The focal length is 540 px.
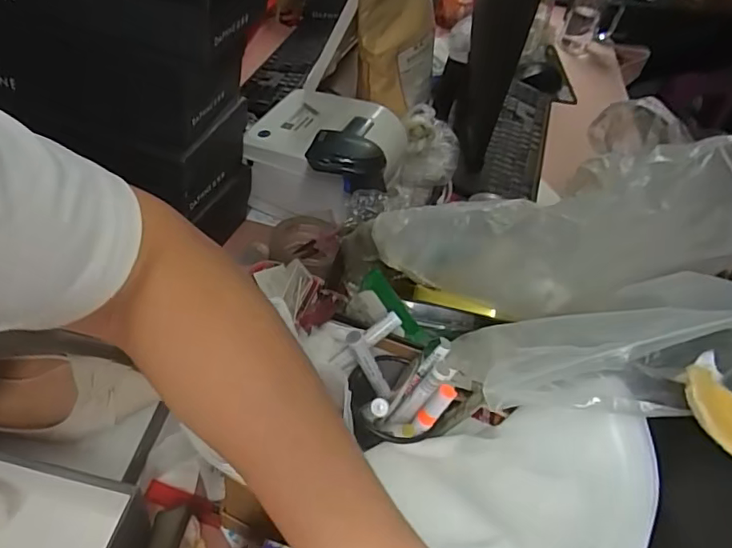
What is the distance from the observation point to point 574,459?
45.3 centimetres

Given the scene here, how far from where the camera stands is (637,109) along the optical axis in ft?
1.99

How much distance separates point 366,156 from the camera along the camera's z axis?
61.6 cm

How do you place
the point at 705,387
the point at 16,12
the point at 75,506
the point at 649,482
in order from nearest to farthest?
the point at 705,387 < the point at 649,482 < the point at 75,506 < the point at 16,12

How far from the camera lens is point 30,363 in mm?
490

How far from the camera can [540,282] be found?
49.3 cm

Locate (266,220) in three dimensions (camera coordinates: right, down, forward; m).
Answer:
(-0.155, -0.079, 0.808)

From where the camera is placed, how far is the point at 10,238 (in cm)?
20.0

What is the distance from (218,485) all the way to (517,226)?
14.33 inches

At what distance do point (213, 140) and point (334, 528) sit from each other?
1.894 feet

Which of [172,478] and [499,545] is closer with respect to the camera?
[499,545]

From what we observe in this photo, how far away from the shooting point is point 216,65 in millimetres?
557

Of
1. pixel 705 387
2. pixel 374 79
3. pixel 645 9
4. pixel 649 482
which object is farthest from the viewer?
pixel 645 9

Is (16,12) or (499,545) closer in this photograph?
(499,545)

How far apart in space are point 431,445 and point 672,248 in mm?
243

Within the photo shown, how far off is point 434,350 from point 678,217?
0.20 m

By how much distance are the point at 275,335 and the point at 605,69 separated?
4.680ft

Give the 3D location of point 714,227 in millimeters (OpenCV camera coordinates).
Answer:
(239, -31, 412)

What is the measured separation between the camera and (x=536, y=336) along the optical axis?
42.3 cm

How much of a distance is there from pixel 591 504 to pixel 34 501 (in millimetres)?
467

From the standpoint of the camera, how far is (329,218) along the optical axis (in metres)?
0.74

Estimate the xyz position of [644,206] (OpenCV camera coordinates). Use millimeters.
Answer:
(184, -45, 394)

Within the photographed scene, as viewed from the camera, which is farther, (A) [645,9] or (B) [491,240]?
(A) [645,9]
